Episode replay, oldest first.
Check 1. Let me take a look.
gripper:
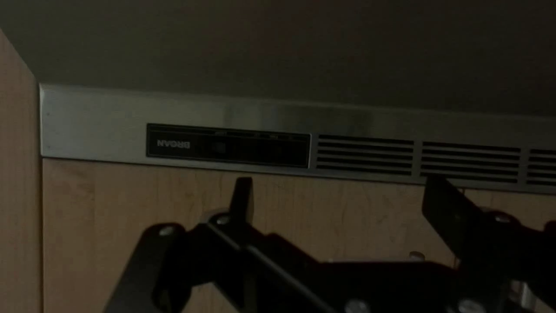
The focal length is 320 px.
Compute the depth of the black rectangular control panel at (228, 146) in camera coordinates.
0.28 metres
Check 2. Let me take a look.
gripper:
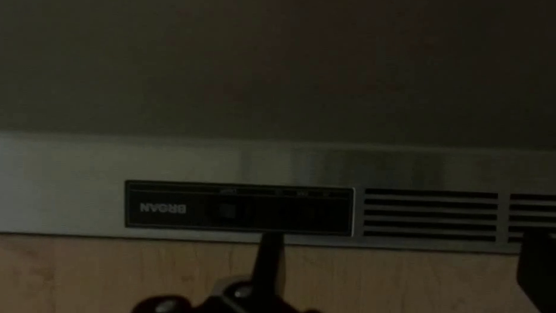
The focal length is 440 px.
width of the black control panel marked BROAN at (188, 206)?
0.03 metres
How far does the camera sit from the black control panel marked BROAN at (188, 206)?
0.28 metres
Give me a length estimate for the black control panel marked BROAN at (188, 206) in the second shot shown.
0.14 metres
